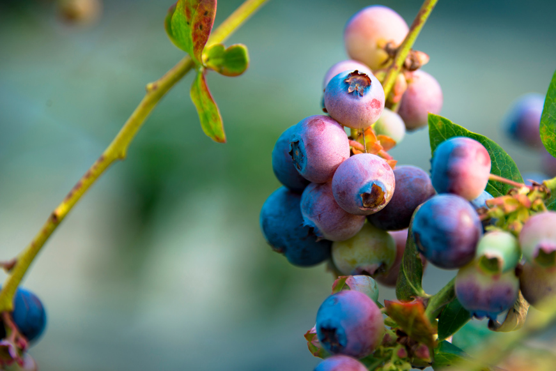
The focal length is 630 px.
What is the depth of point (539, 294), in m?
0.098
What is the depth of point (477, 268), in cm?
9.8
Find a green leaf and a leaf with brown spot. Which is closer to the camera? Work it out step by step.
Green leaf: at (409, 271), depth: about 11.6 cm
Leaf with brown spot: at (207, 108), depth: about 14.3 cm
Compare the depths: 11.6 < 14.3
Answer: green leaf
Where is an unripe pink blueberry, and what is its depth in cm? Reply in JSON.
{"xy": [318, 147], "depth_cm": 11.6}
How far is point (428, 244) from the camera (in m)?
0.098
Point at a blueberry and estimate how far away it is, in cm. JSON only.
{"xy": [291, 230], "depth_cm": 13.4}
